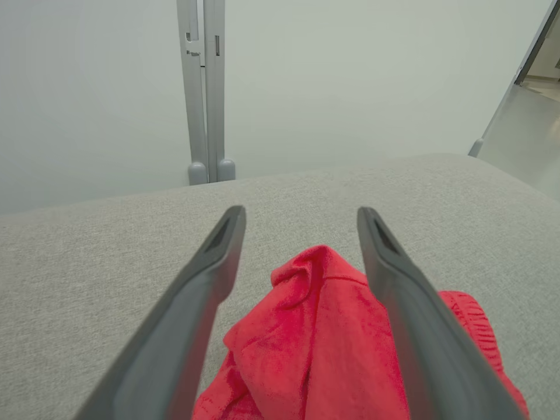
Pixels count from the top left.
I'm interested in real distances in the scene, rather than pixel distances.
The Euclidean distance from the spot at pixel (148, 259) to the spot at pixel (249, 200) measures 5 in.
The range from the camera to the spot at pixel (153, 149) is 23 in.
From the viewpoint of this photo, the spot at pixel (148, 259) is 10 in away.
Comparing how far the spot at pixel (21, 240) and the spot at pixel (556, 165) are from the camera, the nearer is the spot at pixel (21, 240).
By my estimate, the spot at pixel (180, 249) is 11 in from the camera.
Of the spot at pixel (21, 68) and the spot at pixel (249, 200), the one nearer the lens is the spot at pixel (249, 200).
